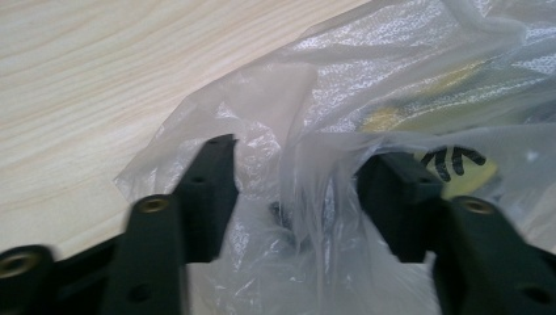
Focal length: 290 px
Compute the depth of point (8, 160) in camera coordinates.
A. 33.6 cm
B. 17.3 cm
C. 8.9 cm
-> B
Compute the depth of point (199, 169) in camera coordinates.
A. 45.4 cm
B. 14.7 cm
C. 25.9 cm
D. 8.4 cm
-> D
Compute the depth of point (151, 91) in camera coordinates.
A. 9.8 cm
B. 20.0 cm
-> B
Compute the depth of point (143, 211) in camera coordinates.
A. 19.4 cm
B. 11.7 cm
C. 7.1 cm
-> C
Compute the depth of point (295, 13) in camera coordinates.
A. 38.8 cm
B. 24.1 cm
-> B
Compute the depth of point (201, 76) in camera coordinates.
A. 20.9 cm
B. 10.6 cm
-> A
